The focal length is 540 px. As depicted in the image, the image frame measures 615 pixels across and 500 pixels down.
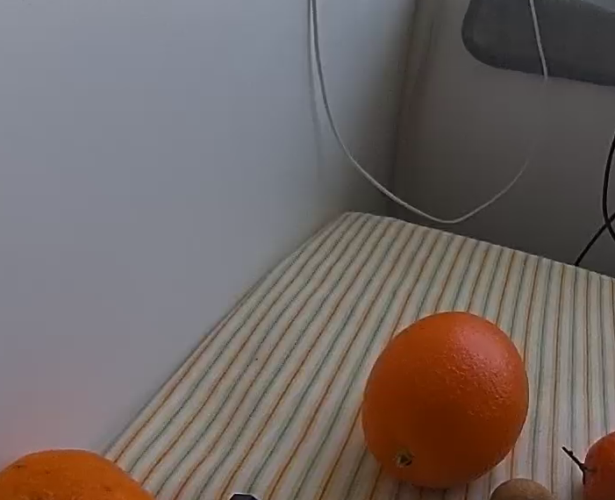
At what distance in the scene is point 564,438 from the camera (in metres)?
0.214

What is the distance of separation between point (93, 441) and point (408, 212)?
41.5cm

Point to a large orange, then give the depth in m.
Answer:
(443, 396), 0.175 m

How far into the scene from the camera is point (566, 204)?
18.01 inches

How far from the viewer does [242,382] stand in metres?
0.249

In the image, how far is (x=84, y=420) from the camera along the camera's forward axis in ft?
0.659

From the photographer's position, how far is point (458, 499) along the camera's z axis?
0.616 ft

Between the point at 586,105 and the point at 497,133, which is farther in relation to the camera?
the point at 497,133

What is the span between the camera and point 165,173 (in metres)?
0.225

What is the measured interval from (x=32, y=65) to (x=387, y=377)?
0.162 metres

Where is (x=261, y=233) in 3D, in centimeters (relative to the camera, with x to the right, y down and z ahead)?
(-2.7, -1.0, 31.9)

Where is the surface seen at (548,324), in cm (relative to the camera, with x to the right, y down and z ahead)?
(14.0, 4.1, 28.9)

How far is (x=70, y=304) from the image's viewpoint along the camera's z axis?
187 millimetres

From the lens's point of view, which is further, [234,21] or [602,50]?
[602,50]

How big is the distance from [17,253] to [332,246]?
233 mm

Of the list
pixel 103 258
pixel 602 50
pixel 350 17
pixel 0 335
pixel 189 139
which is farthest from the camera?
pixel 602 50

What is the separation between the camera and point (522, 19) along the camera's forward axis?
0.423m

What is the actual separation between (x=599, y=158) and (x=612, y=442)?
0.332m

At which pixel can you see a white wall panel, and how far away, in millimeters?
[14, 125], 147 millimeters
